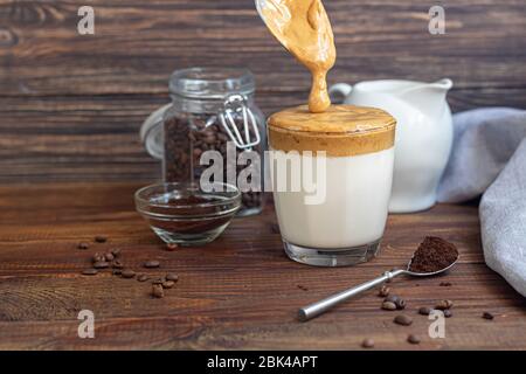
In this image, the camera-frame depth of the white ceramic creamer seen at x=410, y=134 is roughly 98.1 cm.
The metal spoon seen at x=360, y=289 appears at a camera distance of 82.5 cm.
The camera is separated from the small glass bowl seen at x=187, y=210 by 92.4 cm.
